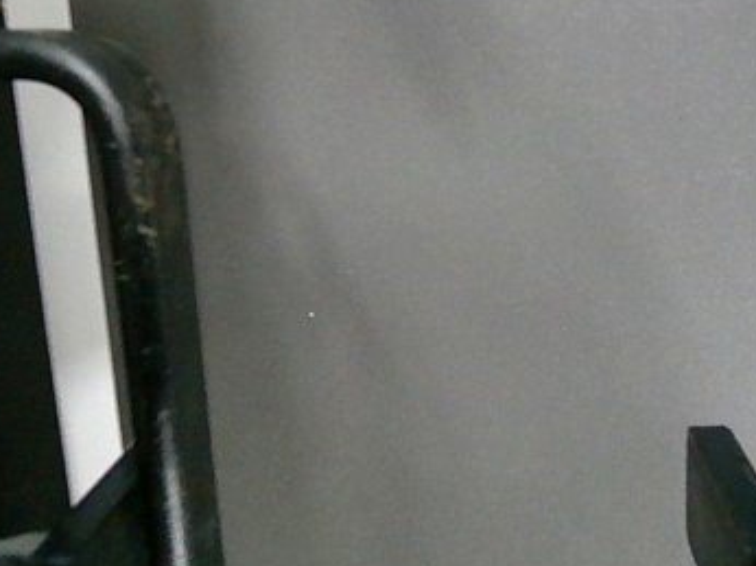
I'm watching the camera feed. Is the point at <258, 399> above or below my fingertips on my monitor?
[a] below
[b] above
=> b
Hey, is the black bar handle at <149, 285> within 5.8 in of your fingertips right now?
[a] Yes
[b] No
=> a
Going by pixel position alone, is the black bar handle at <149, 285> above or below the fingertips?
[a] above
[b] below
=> a
